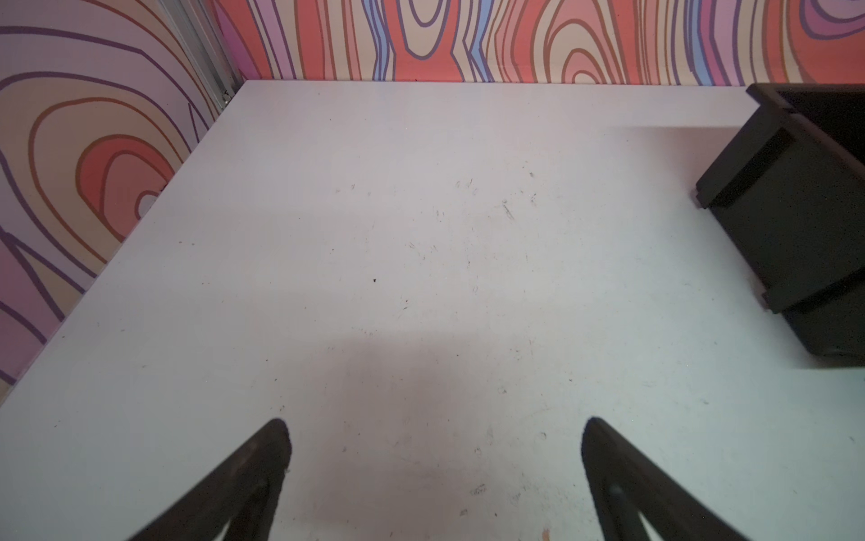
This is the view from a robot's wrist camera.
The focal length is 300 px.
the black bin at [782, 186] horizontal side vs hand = right
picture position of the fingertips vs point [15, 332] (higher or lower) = lower
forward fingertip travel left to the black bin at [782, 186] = 13.3 cm
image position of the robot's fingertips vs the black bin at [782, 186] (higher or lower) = lower
